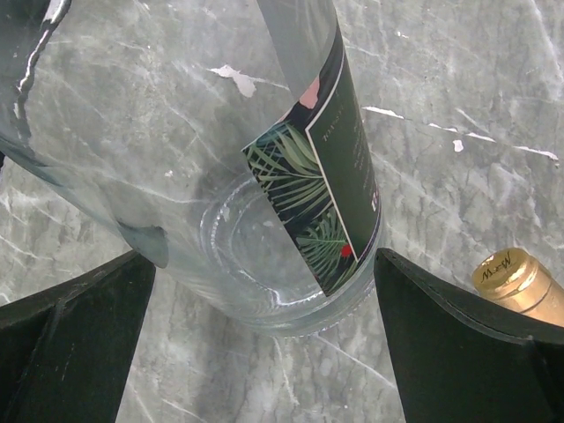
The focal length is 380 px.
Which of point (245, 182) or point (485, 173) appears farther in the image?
point (485, 173)

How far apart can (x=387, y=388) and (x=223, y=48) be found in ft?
0.71

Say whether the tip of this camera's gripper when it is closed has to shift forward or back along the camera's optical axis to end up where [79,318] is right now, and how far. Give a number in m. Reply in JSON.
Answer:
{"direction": "back", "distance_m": 0.054}

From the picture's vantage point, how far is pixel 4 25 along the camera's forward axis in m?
0.20

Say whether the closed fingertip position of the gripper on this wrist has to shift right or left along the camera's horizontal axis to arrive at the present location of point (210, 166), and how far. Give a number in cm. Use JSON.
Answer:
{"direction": "left", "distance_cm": 3.2}

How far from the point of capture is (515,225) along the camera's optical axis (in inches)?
9.07

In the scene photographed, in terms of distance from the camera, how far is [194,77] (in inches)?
8.48

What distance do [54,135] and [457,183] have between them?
23.0 centimetres

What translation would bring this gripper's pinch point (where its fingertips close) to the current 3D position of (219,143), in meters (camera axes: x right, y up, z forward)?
(-0.027, 0.056, 0.062)

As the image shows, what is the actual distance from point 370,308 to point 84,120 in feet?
0.63

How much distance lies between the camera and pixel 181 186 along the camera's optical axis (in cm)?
20.7

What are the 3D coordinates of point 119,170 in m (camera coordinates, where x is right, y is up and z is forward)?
(-0.088, 0.022, 0.205)

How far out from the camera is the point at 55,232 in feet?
0.70

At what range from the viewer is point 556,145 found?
0.768ft

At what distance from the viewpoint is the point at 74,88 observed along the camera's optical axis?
0.20 metres

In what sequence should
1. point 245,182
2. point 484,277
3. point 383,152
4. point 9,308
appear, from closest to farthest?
point 9,308, point 484,277, point 245,182, point 383,152

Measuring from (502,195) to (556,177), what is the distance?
36mm

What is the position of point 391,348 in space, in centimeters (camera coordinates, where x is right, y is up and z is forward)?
(3.6, -4.5, 12.6)

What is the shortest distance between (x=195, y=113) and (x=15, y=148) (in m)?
0.10

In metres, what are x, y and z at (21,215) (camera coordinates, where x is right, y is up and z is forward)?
(-0.147, -0.002, 0.211)

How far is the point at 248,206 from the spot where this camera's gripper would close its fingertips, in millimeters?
58

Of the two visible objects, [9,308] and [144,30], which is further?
[144,30]

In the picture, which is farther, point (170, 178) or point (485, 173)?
point (485, 173)

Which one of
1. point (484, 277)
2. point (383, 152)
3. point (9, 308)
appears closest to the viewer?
point (9, 308)

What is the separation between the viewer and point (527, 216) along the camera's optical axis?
0.759 feet

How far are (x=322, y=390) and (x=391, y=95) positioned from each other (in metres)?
0.18

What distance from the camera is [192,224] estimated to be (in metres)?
0.20
